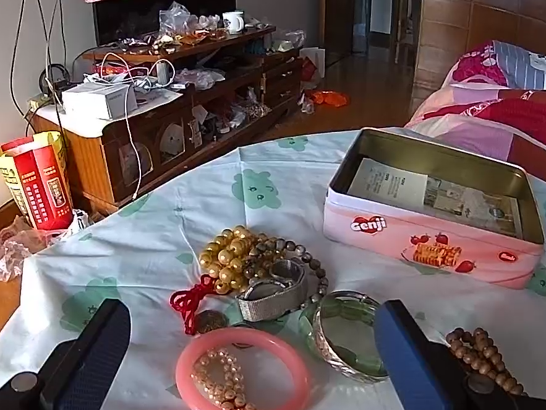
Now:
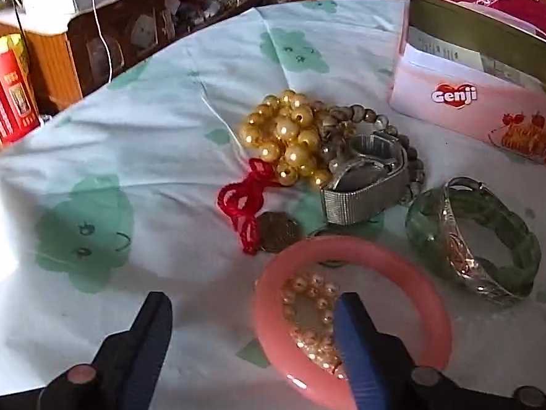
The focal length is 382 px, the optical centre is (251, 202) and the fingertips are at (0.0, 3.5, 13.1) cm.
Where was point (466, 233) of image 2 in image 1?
[344, 331]
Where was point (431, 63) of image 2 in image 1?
[349, 202]
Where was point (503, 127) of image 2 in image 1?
[412, 247]
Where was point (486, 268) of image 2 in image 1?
[344, 357]
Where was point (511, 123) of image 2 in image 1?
[419, 243]
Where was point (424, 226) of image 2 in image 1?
[305, 325]
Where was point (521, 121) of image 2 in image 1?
[427, 241]
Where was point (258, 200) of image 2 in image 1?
[196, 302]
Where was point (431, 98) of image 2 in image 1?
[351, 228]
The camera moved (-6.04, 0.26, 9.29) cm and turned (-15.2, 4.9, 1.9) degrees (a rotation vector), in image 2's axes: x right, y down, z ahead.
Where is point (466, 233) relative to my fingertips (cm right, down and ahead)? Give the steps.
Same point in image 1: (344, 331)
Lens distortion: too large to triangulate
Depth by eye: about 17.0 cm
Right of the camera: about 10.9 cm
Down from the camera: about 1.5 cm
Offset = (right, down, depth) - fingertips = (10.9, 1.5, 17.0) - (0.0, 3.5, 13.1) = (10.9, -2.0, 3.9) cm
If I closed now, would that point be between the fingertips? no
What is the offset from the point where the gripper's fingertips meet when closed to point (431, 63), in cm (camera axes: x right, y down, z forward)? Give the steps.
Same point in image 1: (349, 202)
Lens distortion: too large to triangulate
Depth by eye: about 20.3 cm
Right of the camera: about 11.0 cm
Down from the camera: about -8.5 cm
Offset = (right, down, depth) - fingertips = (11.0, -8.5, 20.3) - (0.0, 3.5, 13.1) = (11.0, -12.0, 7.2) cm
If I closed now, would that point be between the fingertips? no
